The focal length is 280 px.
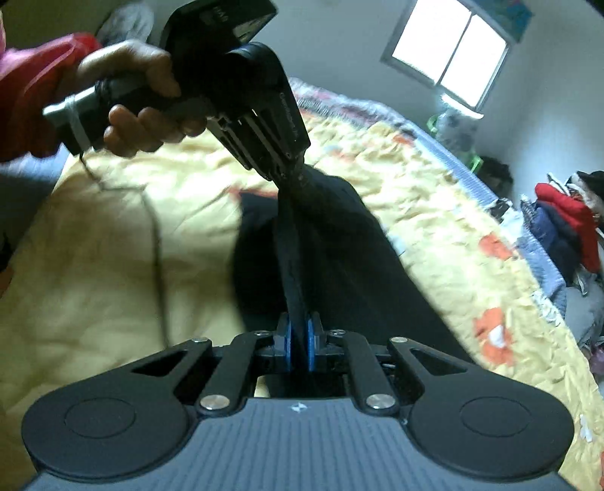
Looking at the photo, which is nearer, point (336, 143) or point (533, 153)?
point (336, 143)

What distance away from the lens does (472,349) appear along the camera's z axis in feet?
0.836

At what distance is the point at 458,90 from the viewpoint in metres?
1.911

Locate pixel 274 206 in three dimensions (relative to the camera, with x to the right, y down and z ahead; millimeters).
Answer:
(-29, -52, 306)

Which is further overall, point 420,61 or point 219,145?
point 420,61

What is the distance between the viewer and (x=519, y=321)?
13.18 inches

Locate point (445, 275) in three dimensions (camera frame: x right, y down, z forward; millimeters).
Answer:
(195, 29, 346)

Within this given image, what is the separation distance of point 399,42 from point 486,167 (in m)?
1.342

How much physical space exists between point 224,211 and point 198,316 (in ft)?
0.429

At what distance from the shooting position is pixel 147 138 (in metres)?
0.166

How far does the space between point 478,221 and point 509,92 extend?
8.213ft

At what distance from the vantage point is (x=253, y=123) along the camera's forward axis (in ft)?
0.563

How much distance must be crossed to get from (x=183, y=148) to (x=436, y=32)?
2421 millimetres

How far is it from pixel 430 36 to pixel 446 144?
3.131 feet

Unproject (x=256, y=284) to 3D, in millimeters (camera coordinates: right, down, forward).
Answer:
(-35, 24, 223)

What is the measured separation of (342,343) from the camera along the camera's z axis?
0.093m

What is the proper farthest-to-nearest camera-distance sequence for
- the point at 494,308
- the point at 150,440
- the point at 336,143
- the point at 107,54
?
the point at 336,143, the point at 494,308, the point at 107,54, the point at 150,440

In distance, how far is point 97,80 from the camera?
133mm

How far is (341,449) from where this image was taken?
0.141 feet

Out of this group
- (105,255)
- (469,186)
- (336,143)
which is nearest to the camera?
(105,255)

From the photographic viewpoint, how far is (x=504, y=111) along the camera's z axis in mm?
1985

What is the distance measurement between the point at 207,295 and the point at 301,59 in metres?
2.078

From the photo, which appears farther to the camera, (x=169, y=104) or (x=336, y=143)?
(x=336, y=143)
